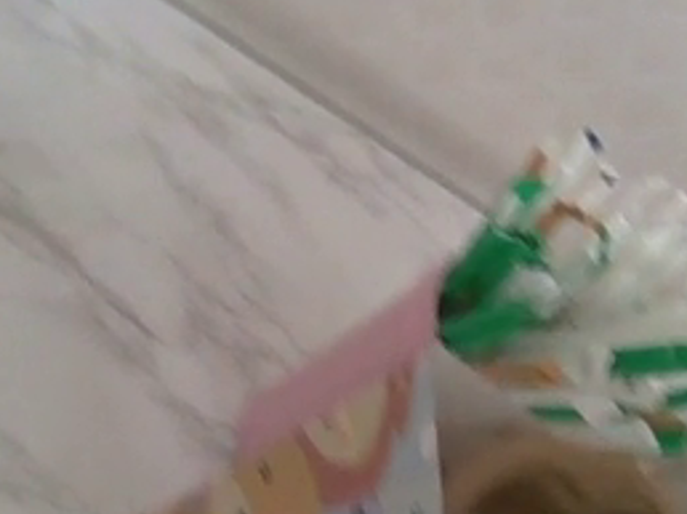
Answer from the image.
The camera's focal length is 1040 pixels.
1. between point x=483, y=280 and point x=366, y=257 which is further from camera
My answer is point x=366, y=257.
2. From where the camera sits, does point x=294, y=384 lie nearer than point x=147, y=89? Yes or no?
Yes
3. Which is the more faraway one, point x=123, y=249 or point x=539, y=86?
Point x=539, y=86, by depth.
